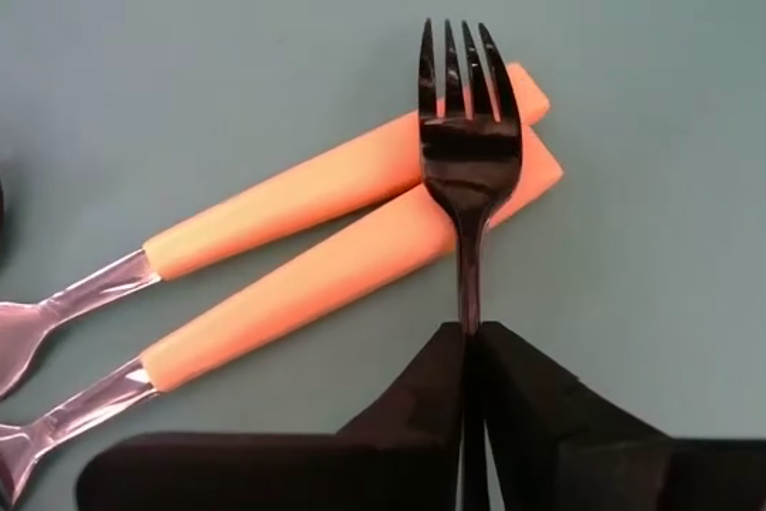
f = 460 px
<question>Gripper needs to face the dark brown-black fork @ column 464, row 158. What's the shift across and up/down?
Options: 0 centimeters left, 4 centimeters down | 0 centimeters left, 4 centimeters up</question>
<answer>0 centimeters left, 4 centimeters up</answer>
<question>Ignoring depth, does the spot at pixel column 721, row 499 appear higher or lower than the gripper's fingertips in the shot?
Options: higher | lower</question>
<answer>lower</answer>
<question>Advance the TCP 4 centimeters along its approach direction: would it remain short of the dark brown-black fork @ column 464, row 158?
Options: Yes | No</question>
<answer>No</answer>
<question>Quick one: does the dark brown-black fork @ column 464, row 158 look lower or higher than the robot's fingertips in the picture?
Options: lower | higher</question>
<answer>higher</answer>
